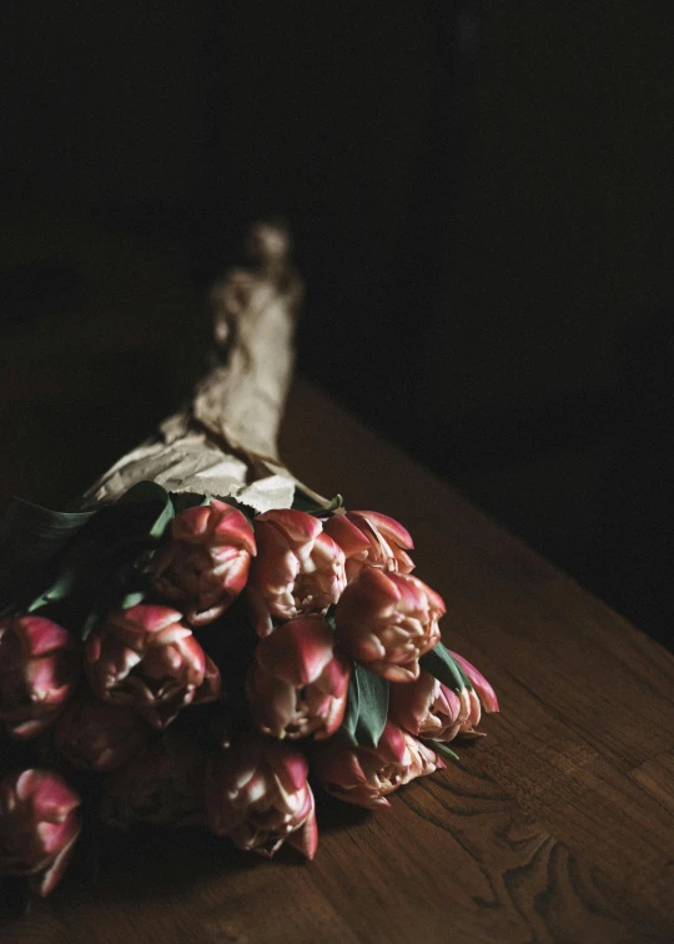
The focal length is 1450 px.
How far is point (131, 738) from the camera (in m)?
0.631
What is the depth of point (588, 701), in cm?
79.4
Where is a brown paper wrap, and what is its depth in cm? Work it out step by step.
Position in the image: (230, 395)
Opposite edges: (195, 492), (287, 232)
Size in pixels = sqrt((287 - 195)^2 + (492 - 232)^2) = 276 px
Physical size: about 19.2 cm
Distance from the camera = focal length * physical size / size in pixels = 1450 * 19.2 / 276 = 100.9 cm
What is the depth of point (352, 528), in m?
0.673
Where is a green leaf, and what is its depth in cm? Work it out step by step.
Position in the image: (365, 707)
Opposite edges: (362, 746), (368, 669)
Size in pixels = sqrt((368 - 362)^2 + (746 - 669)^2) = 77 px
Physical size: about 3.4 cm
Distance from the camera = focal length * physical size / size in pixels = 1450 * 3.4 / 77 = 64.0 cm
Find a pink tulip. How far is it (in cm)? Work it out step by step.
Position in the image: (150, 663)
Opposite edges: (90, 636), (217, 696)
Size in pixels = sqrt((217 - 90)^2 + (696 - 636)^2) = 140 px
Physical size: about 5.9 cm
Distance from the camera = focal length * physical size / size in pixels = 1450 * 5.9 / 140 = 61.1 cm
